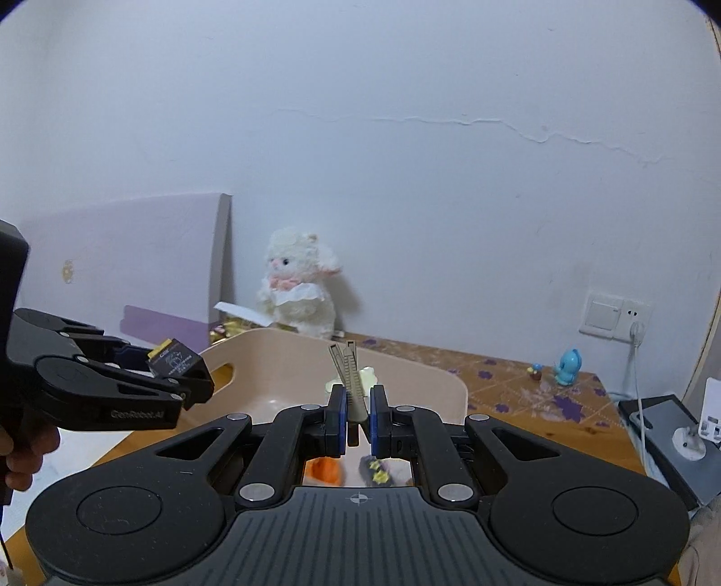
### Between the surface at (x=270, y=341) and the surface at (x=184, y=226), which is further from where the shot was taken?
the surface at (x=184, y=226)

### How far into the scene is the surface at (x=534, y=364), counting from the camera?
approx. 587 millimeters

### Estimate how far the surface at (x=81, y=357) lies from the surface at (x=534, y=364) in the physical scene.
approx. 670 millimeters

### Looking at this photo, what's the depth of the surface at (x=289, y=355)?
approx. 454 millimeters

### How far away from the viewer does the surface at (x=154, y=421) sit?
approx. 152 millimeters

